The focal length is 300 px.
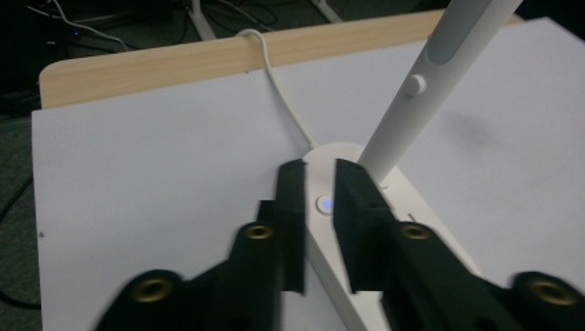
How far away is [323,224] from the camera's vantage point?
0.693ft

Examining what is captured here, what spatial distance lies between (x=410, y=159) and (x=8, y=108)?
4.559ft

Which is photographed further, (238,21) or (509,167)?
(238,21)

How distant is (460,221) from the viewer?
26.8 centimetres

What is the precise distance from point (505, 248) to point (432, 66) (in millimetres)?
214

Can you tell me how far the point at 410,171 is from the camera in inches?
11.47

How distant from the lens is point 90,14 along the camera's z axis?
1.346 meters

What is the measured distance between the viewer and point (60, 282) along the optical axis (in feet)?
0.637

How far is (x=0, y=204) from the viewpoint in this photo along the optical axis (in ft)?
2.928

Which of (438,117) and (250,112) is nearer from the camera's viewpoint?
(250,112)

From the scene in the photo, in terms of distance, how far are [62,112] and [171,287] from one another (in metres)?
0.288

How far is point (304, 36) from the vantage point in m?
0.426

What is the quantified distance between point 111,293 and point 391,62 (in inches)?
15.03

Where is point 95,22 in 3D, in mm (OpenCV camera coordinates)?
(-894, -651, 1349)

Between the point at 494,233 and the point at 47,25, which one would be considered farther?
the point at 47,25

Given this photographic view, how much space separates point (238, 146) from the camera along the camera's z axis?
275 millimetres

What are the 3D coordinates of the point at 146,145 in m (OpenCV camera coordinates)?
(-0.128, -0.018, 0.261)

